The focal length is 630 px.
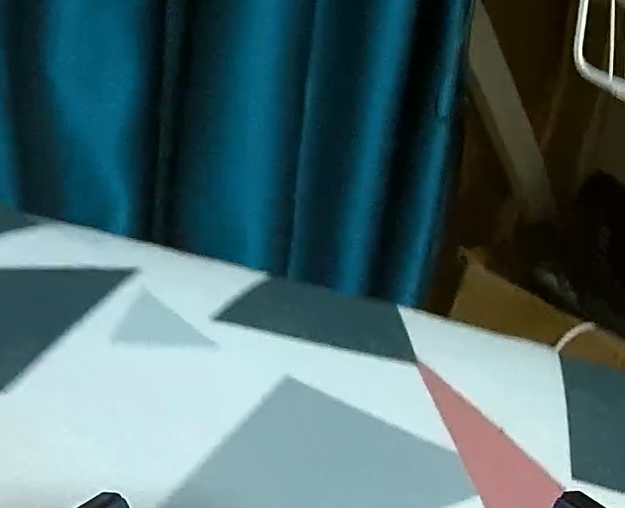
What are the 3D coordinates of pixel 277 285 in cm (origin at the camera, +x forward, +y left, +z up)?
(38.5, 2.1, -1.9)

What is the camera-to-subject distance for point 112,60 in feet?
1.301

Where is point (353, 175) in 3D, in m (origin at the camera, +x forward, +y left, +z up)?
(0.521, -0.033, 0.064)

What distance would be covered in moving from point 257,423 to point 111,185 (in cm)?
23.8

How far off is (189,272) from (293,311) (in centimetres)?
7.3

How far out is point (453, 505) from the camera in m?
0.231

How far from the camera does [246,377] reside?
294 mm

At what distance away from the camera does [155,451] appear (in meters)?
0.242

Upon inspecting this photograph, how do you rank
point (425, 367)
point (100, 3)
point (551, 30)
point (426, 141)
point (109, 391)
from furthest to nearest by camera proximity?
point (551, 30) → point (426, 141) → point (100, 3) → point (425, 367) → point (109, 391)

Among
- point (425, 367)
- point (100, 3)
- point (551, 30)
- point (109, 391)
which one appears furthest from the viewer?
point (551, 30)

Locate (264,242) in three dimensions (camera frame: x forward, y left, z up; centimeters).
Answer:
(45.4, 3.3, 0.8)

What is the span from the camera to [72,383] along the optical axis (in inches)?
10.76

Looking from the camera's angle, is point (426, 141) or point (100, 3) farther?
point (426, 141)

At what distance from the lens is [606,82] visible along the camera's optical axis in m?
0.417

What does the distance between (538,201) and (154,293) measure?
0.663m

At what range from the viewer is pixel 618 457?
0.266 metres

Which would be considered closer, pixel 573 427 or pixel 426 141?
pixel 573 427

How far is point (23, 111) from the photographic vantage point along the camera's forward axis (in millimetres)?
435

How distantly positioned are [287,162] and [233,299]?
0.123 m

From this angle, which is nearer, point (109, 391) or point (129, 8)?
point (109, 391)

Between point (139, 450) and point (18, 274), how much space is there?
0.173 metres

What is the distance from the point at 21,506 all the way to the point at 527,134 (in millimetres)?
752

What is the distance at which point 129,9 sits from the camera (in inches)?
15.14
